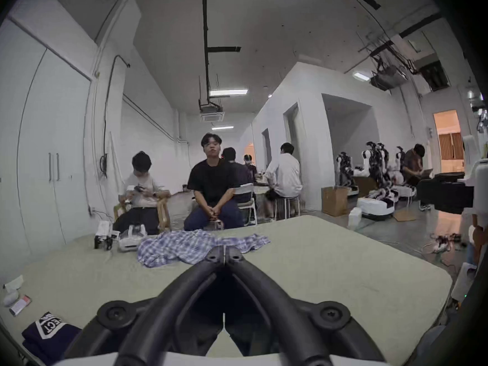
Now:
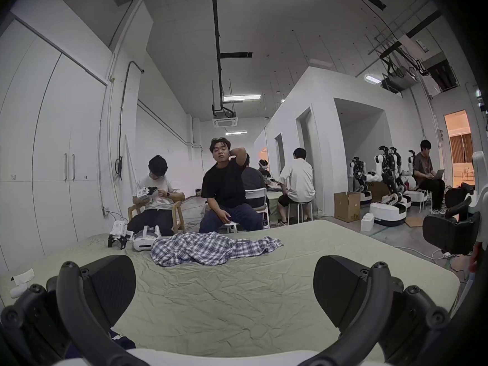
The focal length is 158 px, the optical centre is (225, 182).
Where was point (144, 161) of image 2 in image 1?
[128, 157]
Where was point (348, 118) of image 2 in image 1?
[336, 114]
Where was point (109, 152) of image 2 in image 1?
[94, 150]
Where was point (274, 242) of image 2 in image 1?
[261, 238]
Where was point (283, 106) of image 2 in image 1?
[270, 101]
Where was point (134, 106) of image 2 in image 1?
[119, 101]
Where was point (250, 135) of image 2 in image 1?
[236, 130]
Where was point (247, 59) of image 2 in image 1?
[235, 53]
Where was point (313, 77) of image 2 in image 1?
[301, 73]
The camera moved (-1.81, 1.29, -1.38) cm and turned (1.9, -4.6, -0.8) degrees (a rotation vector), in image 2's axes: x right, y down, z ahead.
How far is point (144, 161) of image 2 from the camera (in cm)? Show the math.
Match in image 1: (128, 157)
Lens distortion: too large to triangulate
Depth by eye: about 409.0 cm
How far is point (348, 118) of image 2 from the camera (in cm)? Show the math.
Match in image 1: (336, 114)
Lens distortion: too large to triangulate
Depth by eye: about 337.7 cm
